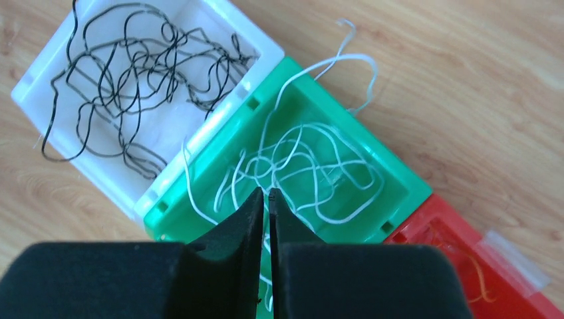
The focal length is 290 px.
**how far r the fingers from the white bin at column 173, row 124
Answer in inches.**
The fingertips are 5.8 inches from the white bin.

